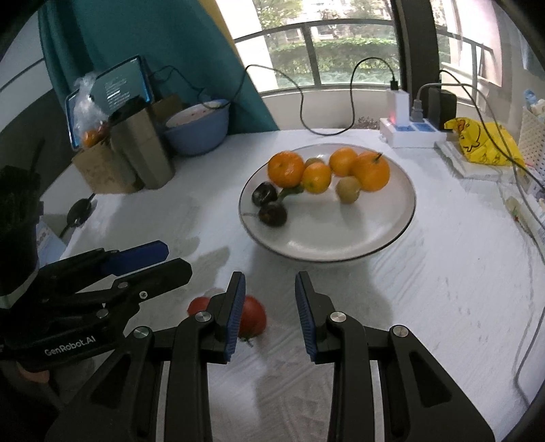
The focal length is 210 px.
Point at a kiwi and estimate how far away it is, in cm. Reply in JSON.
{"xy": [347, 189], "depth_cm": 19.0}
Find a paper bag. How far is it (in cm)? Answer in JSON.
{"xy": [102, 167], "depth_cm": 32.2}
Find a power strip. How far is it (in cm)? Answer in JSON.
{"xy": [412, 131], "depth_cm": 24.3}
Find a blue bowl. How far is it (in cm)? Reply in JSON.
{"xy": [197, 131], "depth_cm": 33.3}
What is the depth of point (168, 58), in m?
0.348
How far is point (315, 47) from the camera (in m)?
1.246
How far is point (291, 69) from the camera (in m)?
1.470
